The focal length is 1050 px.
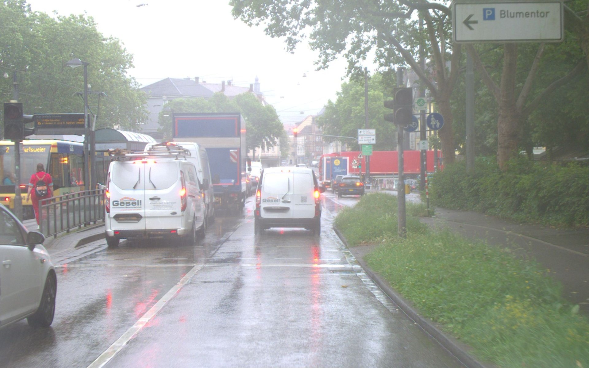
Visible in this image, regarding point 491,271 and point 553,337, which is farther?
point 491,271

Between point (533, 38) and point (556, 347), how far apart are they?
1043 centimetres

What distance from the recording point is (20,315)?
9.37m

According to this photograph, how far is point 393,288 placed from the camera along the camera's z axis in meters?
14.9

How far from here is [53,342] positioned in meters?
10.4

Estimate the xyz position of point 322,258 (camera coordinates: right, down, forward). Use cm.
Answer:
(77, 197, 2686)

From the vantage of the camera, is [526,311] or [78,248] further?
[78,248]

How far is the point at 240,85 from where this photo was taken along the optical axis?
129ft

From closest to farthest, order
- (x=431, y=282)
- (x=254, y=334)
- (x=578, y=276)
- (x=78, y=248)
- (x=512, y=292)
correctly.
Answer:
(x=512, y=292) → (x=431, y=282) → (x=578, y=276) → (x=78, y=248) → (x=254, y=334)

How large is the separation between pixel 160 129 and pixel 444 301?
29.2 m

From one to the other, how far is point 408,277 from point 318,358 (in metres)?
5.58

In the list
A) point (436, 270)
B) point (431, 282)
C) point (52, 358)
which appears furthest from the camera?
point (436, 270)

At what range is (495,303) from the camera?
410 inches

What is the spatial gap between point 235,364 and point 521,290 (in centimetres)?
2922

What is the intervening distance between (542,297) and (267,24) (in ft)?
107

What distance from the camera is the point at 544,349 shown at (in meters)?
8.06

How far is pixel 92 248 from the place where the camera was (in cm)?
2387

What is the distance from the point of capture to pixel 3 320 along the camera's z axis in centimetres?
891

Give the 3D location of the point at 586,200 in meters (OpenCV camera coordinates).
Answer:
(6.81, 0.47, 24.36)

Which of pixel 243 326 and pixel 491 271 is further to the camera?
pixel 243 326

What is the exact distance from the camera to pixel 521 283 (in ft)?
35.4

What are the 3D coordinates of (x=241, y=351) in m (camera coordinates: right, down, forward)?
(-1.89, 6.30, 38.95)

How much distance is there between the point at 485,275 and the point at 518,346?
3.84 metres
